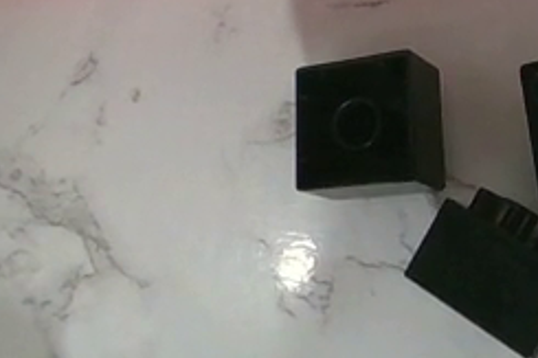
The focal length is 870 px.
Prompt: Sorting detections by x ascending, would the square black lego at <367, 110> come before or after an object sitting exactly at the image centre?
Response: after

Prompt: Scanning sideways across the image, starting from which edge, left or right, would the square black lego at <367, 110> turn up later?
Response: left

